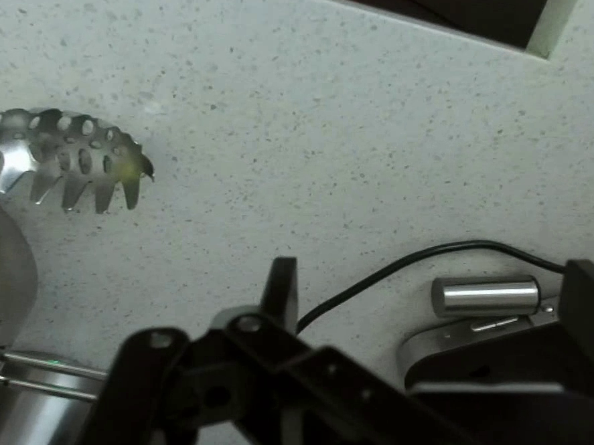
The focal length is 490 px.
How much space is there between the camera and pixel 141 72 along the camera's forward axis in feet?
0.984

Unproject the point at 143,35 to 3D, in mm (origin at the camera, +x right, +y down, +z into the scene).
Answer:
(-87, -107, 289)

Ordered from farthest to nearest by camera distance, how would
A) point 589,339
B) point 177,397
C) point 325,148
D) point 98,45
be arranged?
point 325,148 → point 98,45 → point 589,339 → point 177,397

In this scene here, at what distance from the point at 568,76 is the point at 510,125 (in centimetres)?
4.7

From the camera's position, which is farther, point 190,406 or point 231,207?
point 231,207

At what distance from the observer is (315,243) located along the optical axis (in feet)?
1.223

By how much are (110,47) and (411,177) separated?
20.9 cm

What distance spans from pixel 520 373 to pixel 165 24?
0.381 meters

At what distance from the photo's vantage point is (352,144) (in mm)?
332

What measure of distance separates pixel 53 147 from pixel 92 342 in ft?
0.592

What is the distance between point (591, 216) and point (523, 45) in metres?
0.150

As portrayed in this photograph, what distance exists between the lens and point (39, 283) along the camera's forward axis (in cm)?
37.4

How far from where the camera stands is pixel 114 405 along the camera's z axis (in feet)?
0.299

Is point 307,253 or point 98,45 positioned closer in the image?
point 98,45

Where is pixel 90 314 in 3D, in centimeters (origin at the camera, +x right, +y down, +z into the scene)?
(-15.9, 7.2, 39.4)

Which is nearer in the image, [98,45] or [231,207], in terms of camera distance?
[98,45]

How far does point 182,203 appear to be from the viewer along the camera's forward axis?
34.8 cm

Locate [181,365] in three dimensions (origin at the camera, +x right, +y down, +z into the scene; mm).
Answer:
(-24, 30, 104)

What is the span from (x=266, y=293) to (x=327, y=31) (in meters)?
0.210

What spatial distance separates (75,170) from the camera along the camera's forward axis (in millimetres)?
307

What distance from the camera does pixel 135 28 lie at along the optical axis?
0.942 feet

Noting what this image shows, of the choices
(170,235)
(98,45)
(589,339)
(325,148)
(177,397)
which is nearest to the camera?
(177,397)

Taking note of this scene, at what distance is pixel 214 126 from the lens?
1.050 feet
